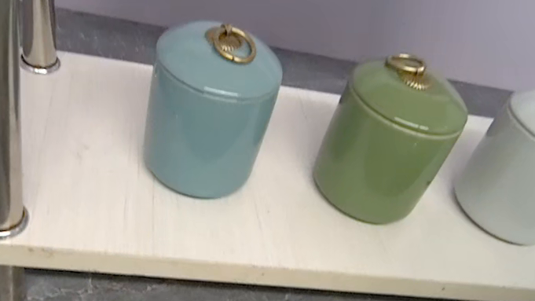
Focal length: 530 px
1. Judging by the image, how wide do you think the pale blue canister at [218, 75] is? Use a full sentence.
The width of the pale blue canister at [218, 75] is 7.1 centimetres.
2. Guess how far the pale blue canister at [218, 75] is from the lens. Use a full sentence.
The distance from the camera to the pale blue canister at [218, 75] is 29.0 centimetres.
